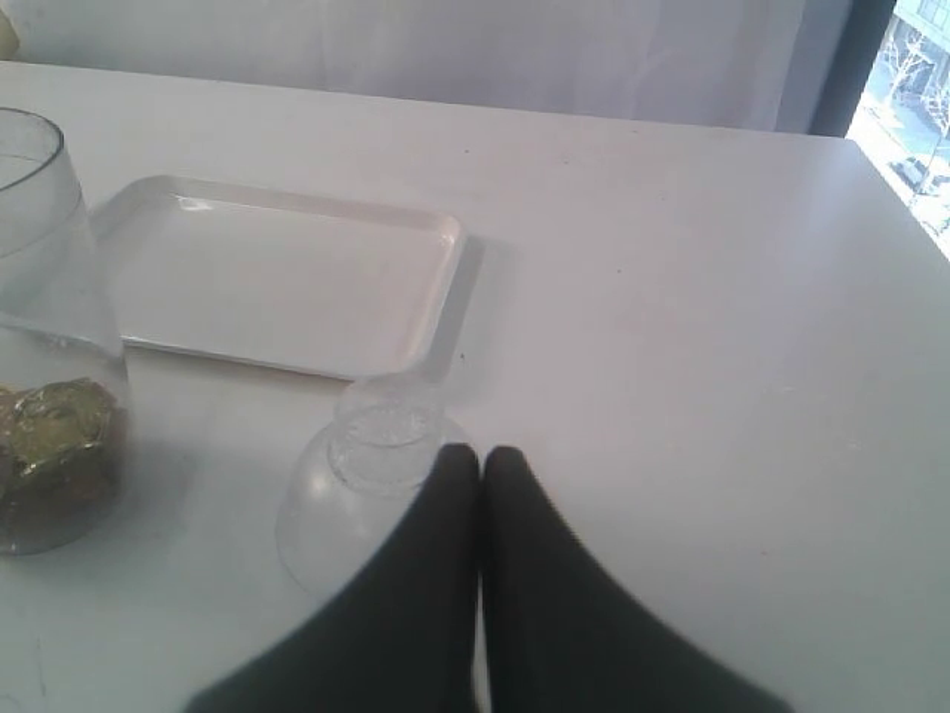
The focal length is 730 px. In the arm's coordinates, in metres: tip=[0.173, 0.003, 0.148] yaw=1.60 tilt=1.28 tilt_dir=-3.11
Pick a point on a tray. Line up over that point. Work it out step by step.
Tray: pixel (235, 274)
Where the gripper would land: below the picture
Offset right in the picture ~ -0.148 m
Offset up in the picture ~ 0.312 m
Picture right, in the arm's axes = (cos(yaw), sin(yaw)) = (cos(1.60), sin(1.60)) = (-0.029, 1.000)
Picture up, in the arm's axes = (-sin(yaw), cos(yaw)) = (-1.000, -0.029)
Move = offset right * picture right + offset up * picture up = -0.148 * (-0.029, 1.000) + 0.312 * (-1.000, -0.029) = (-0.308, -0.157) m
Goal = tip + move = (0.173, 0.003) + (-0.308, -0.157) = (-0.135, -0.154) m
Length of the move = sqrt((-0.308)**2 + (-0.157)**2) = 0.346 m
Lined up before the move (within 0.02 m)? 0.346 >= 0.02, so no
